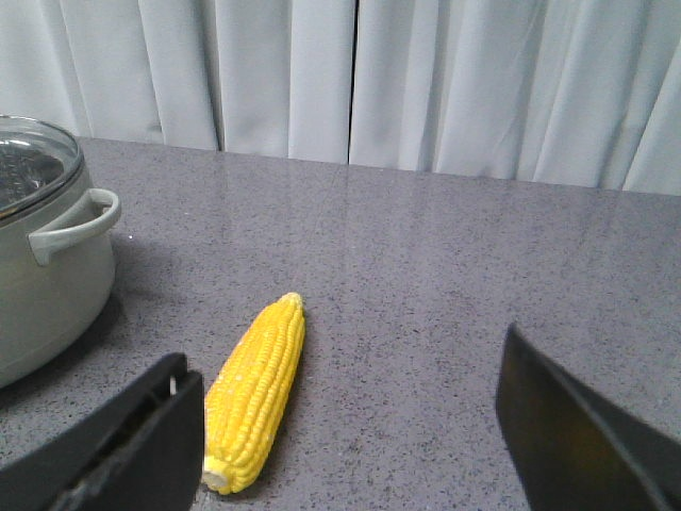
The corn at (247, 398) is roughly 1.9 inches across.
